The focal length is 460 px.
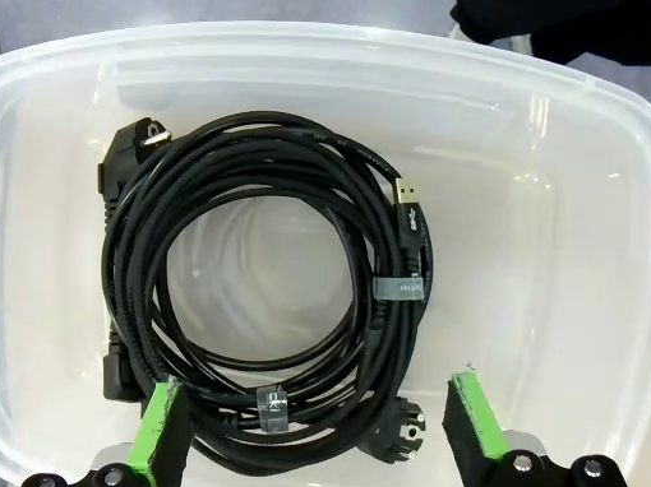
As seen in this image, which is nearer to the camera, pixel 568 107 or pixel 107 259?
pixel 568 107

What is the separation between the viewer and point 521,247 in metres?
0.253

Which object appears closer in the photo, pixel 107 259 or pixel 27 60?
pixel 27 60

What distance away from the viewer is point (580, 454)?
177 millimetres

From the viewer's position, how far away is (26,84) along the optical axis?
0.179m

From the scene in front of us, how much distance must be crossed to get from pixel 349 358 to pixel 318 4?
3.750ft

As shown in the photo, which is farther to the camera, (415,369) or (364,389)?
(415,369)

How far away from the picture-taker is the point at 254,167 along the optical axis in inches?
8.80

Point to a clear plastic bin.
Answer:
(626, 214)

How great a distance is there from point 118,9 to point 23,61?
4.309 ft

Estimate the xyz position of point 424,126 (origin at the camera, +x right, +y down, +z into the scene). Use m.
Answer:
(0.051, -0.061, 0.231)

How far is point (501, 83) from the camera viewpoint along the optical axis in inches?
6.24

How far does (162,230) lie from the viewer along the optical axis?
0.217m

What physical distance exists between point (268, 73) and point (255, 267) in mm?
122

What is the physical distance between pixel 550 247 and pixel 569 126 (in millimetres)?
86

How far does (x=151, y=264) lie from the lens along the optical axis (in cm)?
21.7

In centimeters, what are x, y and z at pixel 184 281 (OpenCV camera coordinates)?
(-8.5, 2.2, 26.9)

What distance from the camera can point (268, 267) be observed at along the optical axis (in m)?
0.268
